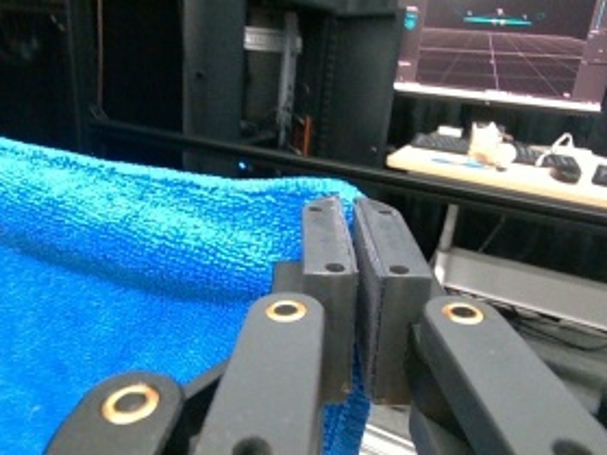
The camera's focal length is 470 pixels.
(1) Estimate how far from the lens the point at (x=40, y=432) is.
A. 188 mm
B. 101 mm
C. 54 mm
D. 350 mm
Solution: A. 188 mm
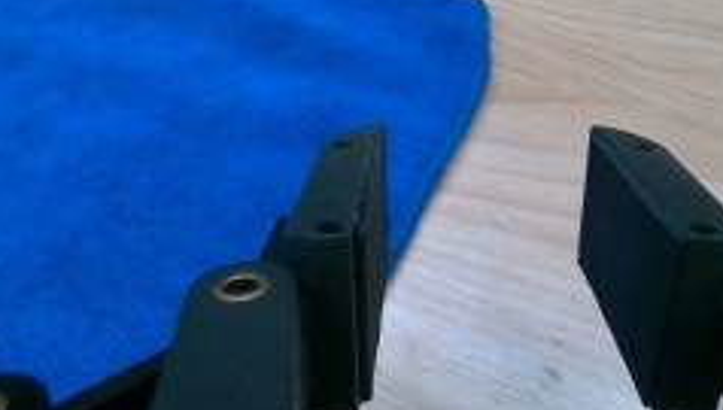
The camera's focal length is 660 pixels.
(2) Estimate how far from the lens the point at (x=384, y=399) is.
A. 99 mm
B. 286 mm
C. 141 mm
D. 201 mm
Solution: C. 141 mm
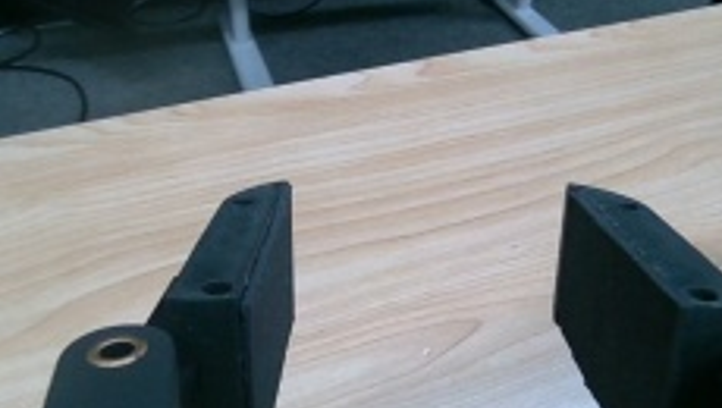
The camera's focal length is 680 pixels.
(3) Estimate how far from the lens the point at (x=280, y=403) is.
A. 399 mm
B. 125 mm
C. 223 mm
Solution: C. 223 mm
